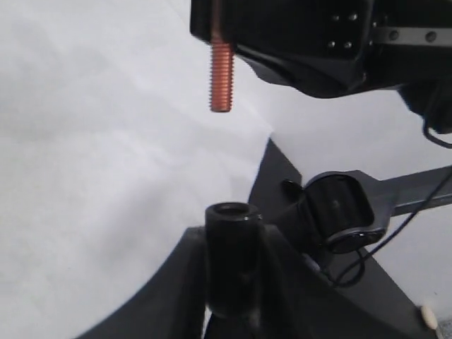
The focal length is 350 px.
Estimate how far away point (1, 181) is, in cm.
29.2
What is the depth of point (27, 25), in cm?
40.8
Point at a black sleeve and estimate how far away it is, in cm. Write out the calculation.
Pixel: (232, 241)
Edges: (233, 202), (233, 316)
Size in the image = 316 - 202 = 114 px
Actual size ≈ 3.5 cm
Depth = focal length × actual size / size in the image = 350 × 3.5 / 114 = 10.7 cm
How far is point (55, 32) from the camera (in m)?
0.438
